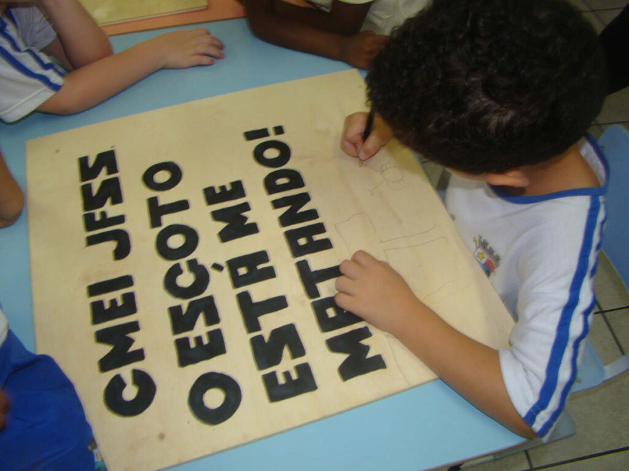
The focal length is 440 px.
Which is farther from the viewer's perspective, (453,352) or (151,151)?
(151,151)

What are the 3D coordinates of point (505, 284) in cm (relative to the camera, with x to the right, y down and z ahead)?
(31, 8, 72)

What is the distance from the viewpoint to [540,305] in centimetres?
55

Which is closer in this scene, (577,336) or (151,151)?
(577,336)

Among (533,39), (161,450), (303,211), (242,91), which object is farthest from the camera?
(242,91)

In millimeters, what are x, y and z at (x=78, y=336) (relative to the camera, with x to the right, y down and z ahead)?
(-314, 135, 584)

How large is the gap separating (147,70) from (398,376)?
2.36ft

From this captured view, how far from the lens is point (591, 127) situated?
5.18 feet

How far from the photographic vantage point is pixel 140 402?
54 cm

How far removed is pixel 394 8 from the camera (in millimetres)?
966

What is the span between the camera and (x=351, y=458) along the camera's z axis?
0.52 m

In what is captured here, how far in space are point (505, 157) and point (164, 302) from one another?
481 mm

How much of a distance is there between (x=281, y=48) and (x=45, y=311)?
657 millimetres

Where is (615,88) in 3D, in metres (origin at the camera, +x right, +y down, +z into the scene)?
(0.82, -0.40, 1.20)

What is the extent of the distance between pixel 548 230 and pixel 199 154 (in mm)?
557

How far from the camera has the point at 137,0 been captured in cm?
97

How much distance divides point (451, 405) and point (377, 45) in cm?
66

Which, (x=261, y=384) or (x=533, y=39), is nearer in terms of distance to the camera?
(x=533, y=39)

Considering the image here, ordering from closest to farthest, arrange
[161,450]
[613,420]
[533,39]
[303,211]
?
1. [533,39]
2. [161,450]
3. [303,211]
4. [613,420]

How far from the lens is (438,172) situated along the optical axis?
4.85 feet

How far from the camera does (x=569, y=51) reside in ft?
1.45

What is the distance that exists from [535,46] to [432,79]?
0.10 metres

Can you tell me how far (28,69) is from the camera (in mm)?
759
